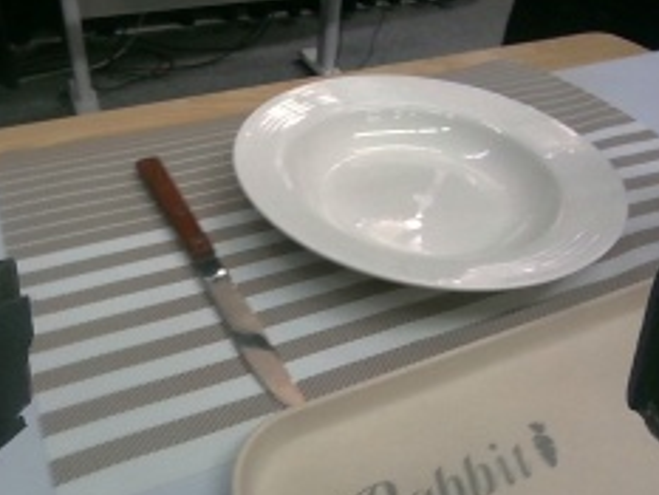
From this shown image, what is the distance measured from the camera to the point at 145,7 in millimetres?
1635

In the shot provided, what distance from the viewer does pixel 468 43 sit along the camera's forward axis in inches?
90.92

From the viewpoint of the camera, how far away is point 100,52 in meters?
1.937

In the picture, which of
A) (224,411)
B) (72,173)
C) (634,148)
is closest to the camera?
(224,411)

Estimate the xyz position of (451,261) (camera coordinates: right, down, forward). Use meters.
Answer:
(0.058, 0.007, 0.305)

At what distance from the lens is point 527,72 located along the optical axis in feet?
1.810

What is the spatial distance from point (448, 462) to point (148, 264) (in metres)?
0.174

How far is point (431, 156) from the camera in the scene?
40.4 cm

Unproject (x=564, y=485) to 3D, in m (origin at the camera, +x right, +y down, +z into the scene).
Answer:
(0.088, 0.090, 0.238)

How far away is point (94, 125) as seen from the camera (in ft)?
1.497

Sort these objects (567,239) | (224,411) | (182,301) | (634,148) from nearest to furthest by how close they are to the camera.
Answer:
(224,411) → (182,301) → (567,239) → (634,148)

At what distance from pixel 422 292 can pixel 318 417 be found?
0.100m

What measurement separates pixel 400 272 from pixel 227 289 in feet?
0.277

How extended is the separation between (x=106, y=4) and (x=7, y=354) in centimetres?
171.8

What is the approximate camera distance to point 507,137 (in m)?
0.400

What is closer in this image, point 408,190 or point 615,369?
point 615,369

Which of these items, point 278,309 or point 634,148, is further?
point 634,148

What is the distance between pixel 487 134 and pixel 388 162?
6.7cm

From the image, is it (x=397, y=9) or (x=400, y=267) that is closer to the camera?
(x=400, y=267)

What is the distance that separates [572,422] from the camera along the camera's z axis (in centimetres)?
26.1

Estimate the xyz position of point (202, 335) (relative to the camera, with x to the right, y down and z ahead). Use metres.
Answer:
(-0.059, 0.041, 0.279)

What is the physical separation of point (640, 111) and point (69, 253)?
43.8 cm

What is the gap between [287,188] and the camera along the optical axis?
33.0 cm
